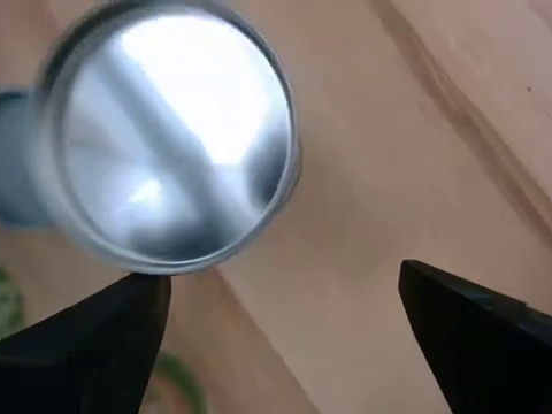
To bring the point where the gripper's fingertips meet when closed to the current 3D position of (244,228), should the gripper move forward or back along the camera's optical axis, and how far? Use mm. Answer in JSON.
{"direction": "back", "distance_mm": 27}

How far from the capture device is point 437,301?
0.298 feet

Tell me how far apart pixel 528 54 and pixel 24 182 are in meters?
0.230

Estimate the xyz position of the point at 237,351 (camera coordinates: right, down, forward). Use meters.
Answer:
(-0.020, 0.074, 0.190)

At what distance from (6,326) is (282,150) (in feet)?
0.639

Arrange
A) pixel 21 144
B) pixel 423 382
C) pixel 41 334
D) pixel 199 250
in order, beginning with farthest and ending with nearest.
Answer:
pixel 423 382 > pixel 21 144 > pixel 199 250 > pixel 41 334

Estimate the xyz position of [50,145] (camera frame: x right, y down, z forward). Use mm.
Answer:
(-51, -14, 81)

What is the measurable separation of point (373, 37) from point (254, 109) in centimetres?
11.7

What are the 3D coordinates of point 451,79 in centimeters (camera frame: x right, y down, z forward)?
(7.9, -5.7, 17.2)

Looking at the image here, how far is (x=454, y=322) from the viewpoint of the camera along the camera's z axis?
8.5cm

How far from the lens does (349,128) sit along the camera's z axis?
0.177 metres

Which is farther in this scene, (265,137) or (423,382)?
(423,382)

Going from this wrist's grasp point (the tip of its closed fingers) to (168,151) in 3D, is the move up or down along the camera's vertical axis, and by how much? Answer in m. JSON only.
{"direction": "up", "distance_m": 0.032}

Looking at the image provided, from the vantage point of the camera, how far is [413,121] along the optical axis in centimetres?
17.5

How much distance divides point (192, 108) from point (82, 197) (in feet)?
0.104

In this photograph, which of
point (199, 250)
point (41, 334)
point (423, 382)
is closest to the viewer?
point (41, 334)

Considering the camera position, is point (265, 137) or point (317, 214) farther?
point (317, 214)

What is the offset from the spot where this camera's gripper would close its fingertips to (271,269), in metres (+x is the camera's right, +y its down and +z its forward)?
(-0.007, 0.012, 0.076)

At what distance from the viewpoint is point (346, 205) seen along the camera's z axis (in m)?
0.180

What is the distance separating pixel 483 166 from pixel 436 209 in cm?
2.8

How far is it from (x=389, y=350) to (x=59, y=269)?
0.176 m

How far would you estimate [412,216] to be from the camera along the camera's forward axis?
7.01 inches

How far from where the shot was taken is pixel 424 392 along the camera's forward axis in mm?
184

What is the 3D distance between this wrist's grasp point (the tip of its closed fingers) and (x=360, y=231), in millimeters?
80

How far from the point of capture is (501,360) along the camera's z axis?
72 millimetres

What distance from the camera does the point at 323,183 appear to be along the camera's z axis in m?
0.180

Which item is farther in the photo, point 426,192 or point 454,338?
point 426,192
